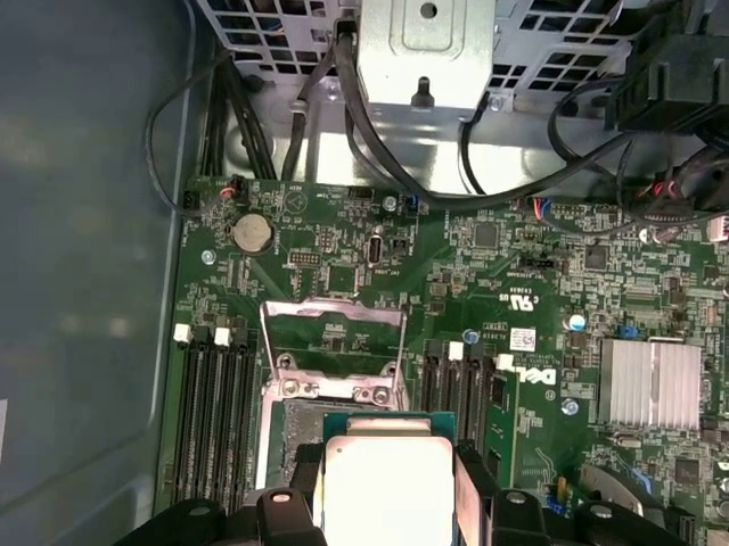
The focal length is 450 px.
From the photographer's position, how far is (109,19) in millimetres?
171

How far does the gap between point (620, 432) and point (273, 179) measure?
8.97 inches

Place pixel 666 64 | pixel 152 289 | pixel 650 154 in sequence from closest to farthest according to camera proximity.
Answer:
pixel 666 64 < pixel 152 289 < pixel 650 154

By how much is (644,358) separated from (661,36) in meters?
0.145

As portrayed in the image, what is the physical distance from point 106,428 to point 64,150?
11.5 centimetres

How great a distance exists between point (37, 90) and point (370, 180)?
159 mm

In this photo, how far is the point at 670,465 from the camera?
0.748 feet

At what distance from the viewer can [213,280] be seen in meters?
0.240

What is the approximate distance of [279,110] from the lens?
264 mm

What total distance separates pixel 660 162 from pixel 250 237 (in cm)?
22.5

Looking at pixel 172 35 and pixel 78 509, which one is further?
pixel 172 35

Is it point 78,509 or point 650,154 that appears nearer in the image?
point 78,509

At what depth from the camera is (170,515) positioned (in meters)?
0.099

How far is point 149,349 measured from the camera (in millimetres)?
223

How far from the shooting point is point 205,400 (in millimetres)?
234

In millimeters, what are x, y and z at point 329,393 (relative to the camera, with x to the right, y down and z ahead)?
(-16, 59, 230)

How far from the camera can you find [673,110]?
171 mm

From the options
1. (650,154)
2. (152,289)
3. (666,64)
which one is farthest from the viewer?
(650,154)

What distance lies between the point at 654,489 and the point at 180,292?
26.6cm

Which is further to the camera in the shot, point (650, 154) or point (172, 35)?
point (650, 154)

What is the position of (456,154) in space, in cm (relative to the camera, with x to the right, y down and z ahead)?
(5.3, -7.0, 25.6)

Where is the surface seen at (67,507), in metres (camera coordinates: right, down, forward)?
(-0.112, 0.087, 0.170)

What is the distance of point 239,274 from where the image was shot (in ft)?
0.789
